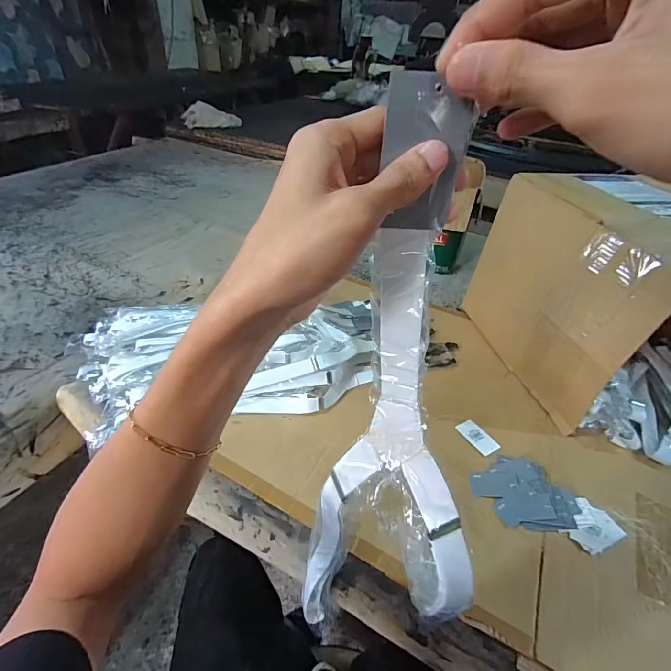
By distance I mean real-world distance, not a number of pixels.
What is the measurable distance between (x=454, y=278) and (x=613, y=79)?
3.496 feet

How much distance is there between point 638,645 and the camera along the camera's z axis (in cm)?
47.8

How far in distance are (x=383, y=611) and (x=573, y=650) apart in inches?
8.85

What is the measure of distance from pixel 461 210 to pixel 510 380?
0.452m

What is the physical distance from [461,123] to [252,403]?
576 millimetres

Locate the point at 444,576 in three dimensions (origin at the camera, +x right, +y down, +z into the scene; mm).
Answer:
(79, 175, 281)

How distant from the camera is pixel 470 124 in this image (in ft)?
0.576

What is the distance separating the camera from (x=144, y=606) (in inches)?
42.65

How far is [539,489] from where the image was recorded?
0.595 meters

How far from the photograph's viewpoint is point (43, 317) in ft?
2.740

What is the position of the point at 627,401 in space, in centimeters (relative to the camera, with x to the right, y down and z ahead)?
(52.1, 11.9, 70.0)

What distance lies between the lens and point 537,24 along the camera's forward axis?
0.160 metres

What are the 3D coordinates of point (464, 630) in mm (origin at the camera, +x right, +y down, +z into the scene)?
(156, 357, 469)

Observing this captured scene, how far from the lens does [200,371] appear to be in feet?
0.639

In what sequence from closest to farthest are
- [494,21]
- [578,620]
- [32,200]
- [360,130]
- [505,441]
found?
[494,21] → [360,130] → [578,620] → [505,441] → [32,200]

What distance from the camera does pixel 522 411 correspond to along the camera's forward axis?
0.741m

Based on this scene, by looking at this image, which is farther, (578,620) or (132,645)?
(132,645)

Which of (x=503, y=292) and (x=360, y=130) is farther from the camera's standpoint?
(x=503, y=292)

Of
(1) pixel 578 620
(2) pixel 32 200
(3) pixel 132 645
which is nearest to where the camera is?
(1) pixel 578 620

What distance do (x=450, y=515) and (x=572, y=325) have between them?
530 mm

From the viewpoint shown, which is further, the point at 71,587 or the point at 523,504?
the point at 523,504

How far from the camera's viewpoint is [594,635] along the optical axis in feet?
1.573

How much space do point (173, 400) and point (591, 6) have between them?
0.248 m
